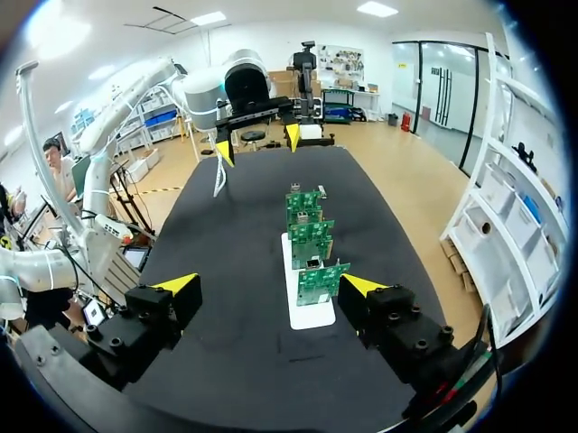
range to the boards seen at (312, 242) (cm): 30
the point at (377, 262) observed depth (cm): 37
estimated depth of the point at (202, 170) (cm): 75
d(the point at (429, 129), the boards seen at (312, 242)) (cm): 452
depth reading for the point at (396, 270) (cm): 34
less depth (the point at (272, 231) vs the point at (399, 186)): point at (272, 231)
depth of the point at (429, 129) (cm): 286
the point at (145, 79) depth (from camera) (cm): 46
